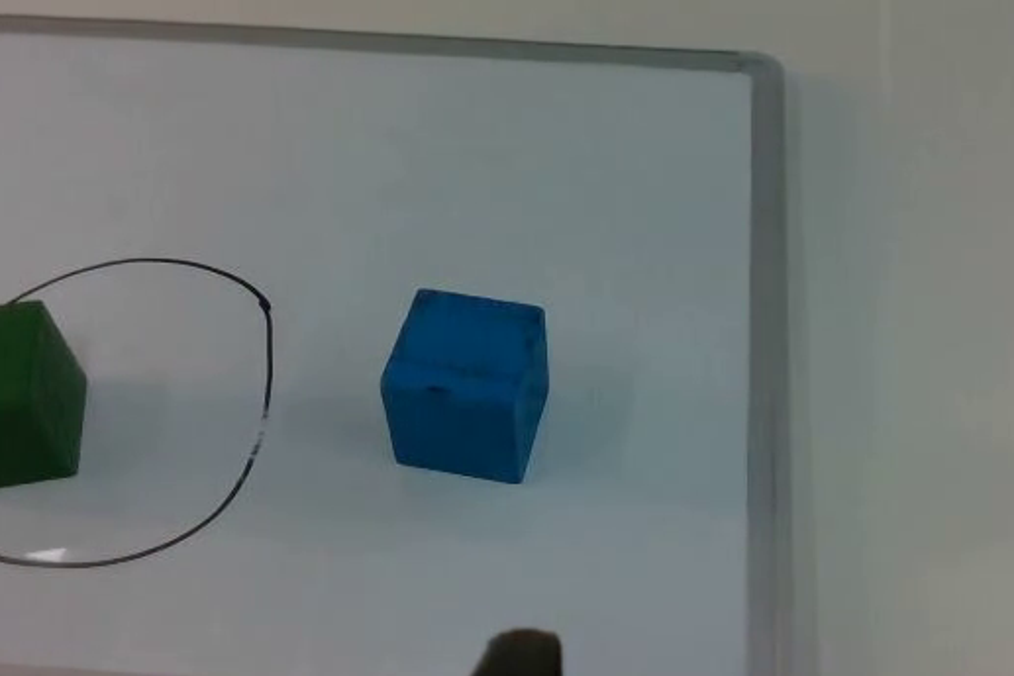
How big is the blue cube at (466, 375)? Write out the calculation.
Actual span ≈ 6.7 cm
Edge pixels: (450, 470), (480, 298)
Span in pixels = √((480 − 450)² + (470 − 298)²) = 175 px
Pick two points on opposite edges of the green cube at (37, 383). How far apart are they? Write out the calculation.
Actual span ≈ 6.7 cm
Edge pixels: (37, 302), (37, 481)
Span in pixels = 481 − 302 = 179 px
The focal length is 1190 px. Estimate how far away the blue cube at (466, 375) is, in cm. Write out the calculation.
Distance = focal length × actual span ÷ span in pixels = 1190 × 6.7 ÷ 175 = 45.6 cm
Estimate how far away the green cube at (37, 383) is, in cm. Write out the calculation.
Distance = focal length × actual span ÷ span in pixels = 1190 × 6.7 ÷ 179 = 44.5 cm
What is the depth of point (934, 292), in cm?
53.3
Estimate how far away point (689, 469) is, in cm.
46.5
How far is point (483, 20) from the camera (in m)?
0.67
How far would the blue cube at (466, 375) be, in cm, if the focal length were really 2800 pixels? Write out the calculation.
Distance = focal length × actual span ÷ span in pixels = 2800 × 6.7 ÷ 175 = 107.2 cm
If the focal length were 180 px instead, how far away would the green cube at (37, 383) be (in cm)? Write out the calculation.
Distance = focal length × actual span ÷ span in pixels = 180 × 6.7 ÷ 179 = 6.7 cm
